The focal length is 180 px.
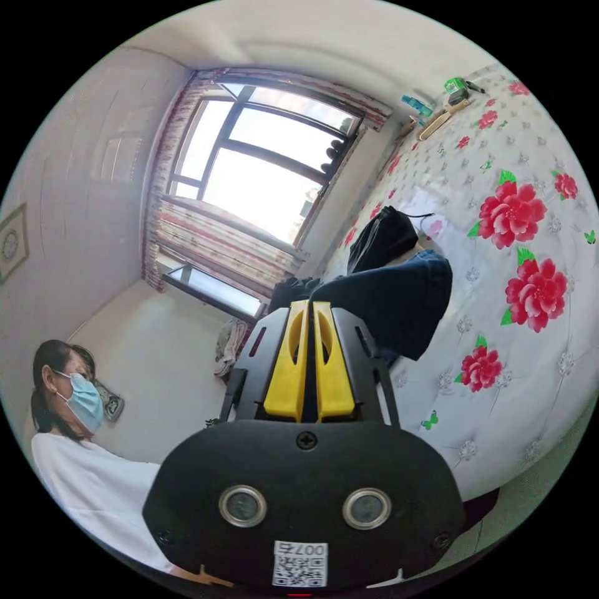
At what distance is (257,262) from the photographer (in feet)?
6.39

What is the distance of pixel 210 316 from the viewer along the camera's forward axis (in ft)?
8.05

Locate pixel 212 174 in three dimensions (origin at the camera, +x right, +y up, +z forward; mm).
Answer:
(-1106, 1660, 1674)

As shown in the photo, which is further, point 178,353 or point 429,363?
point 178,353

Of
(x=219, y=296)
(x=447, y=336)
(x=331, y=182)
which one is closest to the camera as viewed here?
(x=447, y=336)

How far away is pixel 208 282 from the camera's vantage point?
7.526 ft

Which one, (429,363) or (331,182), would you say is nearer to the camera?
(429,363)

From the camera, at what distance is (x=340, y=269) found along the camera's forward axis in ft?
4.41

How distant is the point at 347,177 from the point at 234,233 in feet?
4.43

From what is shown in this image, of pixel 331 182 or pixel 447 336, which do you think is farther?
pixel 331 182

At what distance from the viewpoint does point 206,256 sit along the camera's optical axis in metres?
2.02

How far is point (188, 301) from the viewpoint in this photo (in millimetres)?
2440

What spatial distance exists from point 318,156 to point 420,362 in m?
2.20

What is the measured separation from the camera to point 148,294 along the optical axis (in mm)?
2123

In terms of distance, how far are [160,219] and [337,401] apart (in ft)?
9.20

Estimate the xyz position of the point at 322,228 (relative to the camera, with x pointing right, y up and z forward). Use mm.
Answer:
(230, 820, 1738)

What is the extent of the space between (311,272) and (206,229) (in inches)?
53.41

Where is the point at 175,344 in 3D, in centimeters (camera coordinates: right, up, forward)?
(-159.8, -48.5, 189.4)

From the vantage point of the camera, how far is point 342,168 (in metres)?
1.44

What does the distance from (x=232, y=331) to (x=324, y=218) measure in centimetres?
162.8

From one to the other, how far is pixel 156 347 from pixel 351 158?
10.053 ft

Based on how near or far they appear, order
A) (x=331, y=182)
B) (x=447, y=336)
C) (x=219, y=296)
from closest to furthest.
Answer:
1. (x=447, y=336)
2. (x=331, y=182)
3. (x=219, y=296)

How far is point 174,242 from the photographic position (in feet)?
6.36
